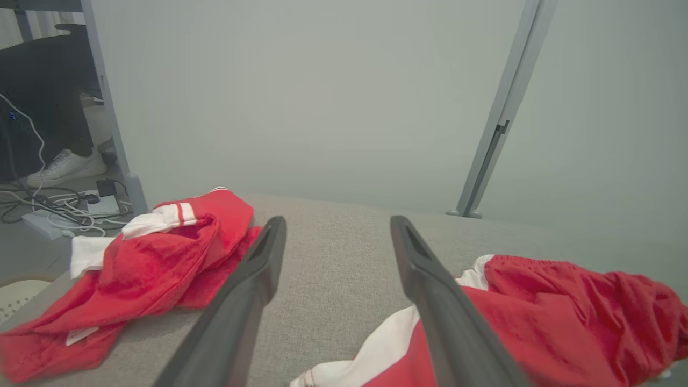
Is pixel 69,188 nearer the camera than pixel 291,313, or is it the reverse?
Answer:
That would be pixel 291,313.
distance camera pixel 339,147
Answer:
Its depth is about 0.696 metres.
Would pixel 529,233 be more than 0.33 metres from the camera in this shot?
Answer:
yes
Pixel 385,160 — depth?
Answer:
Roughly 0.709 metres from the viewpoint.
Could you estimate how far pixel 477,105 is from the camera?
Answer:
0.642 metres from the camera.
From the camera, how far is pixel 366,93?
Answer:
0.638 metres or so.
What distance separates pixel 69,188 from pixel 291,313?
Answer:
Close to 1.516 metres.
